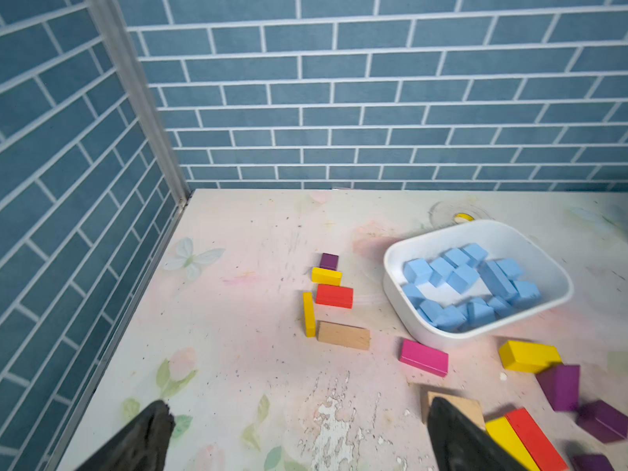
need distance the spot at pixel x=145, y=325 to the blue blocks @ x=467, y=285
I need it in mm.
518 millimetres
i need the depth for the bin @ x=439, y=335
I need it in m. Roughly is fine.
0.34 metres
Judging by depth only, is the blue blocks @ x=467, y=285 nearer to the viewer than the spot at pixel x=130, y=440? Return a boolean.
false
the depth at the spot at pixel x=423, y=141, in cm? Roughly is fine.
59 centimetres
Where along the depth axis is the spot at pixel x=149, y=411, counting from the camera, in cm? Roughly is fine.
8 centimetres
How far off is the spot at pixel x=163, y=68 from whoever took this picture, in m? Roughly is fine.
0.51 metres
